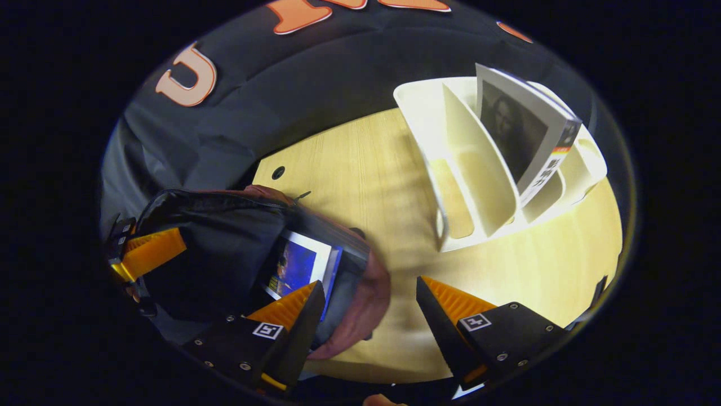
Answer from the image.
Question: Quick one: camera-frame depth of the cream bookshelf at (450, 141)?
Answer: 0.300 meters

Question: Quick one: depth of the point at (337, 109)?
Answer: 0.422 meters

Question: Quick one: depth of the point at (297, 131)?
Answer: 0.496 meters

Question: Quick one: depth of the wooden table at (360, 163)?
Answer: 0.410 meters

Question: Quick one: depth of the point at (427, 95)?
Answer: 0.215 meters

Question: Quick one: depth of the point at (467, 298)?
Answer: 0.091 meters

